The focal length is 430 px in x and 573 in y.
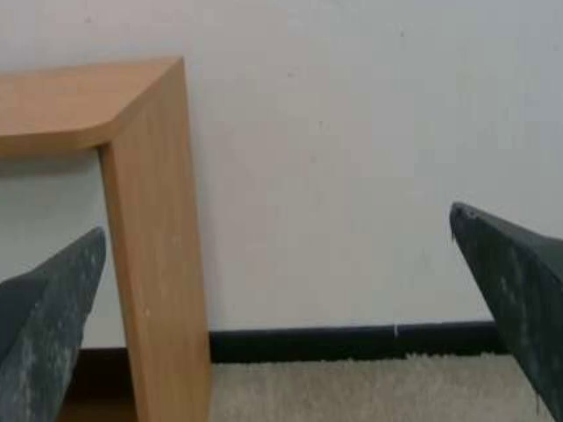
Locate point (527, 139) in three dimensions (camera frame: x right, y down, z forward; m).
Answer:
(0.405, -0.089, 0.737)

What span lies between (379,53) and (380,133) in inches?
3.91

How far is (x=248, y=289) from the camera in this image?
800mm

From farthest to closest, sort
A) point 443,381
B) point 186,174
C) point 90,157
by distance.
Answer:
point 443,381, point 186,174, point 90,157

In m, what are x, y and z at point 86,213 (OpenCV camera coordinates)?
(-0.168, 0.002, 0.359)

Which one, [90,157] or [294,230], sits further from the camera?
[294,230]

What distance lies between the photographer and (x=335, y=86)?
697 millimetres

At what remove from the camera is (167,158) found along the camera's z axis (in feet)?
1.691

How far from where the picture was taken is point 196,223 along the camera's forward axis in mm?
693

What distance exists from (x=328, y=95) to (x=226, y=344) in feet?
1.306

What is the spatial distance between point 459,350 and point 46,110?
0.777m

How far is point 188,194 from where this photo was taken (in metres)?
0.639

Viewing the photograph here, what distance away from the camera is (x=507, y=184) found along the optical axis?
2.491 feet

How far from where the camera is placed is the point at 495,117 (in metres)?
0.723

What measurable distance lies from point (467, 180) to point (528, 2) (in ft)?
0.735

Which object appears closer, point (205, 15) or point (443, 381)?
point (205, 15)

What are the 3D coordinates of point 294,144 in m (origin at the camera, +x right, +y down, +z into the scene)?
(0.021, -0.084, 0.722)

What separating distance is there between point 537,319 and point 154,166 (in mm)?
415

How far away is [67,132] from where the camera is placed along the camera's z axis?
1.043ft

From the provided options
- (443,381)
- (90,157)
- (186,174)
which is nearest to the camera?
(90,157)

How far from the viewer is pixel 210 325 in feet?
2.687

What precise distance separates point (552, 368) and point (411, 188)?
0.682 m

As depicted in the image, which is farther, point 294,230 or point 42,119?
point 294,230
